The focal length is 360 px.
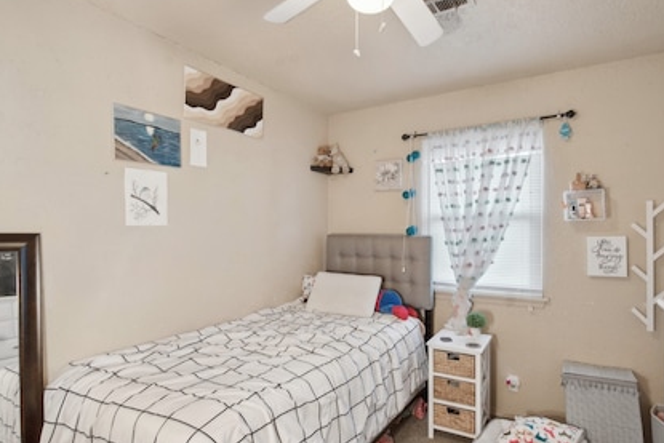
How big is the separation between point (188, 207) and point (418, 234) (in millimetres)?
1751

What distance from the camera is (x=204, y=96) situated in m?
2.48

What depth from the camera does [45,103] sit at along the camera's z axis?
184 cm

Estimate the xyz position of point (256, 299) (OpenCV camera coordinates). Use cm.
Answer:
(-54, 61, 282)

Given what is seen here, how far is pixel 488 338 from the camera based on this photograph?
2.40 metres

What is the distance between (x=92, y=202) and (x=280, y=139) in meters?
1.44

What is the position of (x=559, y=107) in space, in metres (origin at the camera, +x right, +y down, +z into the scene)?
(1.64, -0.81, 2.37)

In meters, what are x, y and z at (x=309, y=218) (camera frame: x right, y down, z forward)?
(-0.16, -0.02, 3.32)

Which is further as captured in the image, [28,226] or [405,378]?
[405,378]

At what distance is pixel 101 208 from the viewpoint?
2018mm

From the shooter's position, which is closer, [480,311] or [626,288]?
[626,288]

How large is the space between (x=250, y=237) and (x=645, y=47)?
291 cm

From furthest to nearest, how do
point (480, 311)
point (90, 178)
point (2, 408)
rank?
point (480, 311) → point (90, 178) → point (2, 408)

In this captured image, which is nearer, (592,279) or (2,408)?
(2,408)

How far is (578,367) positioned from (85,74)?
334 centimetres

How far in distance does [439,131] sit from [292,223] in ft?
4.78

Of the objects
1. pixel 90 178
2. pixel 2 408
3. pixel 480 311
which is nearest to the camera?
pixel 2 408

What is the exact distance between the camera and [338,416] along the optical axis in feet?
5.57

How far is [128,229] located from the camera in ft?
6.95

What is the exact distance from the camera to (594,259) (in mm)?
2195

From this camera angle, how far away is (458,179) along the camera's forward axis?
9.02ft

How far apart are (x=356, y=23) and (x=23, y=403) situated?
238 centimetres

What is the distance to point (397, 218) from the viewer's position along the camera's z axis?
3078 millimetres
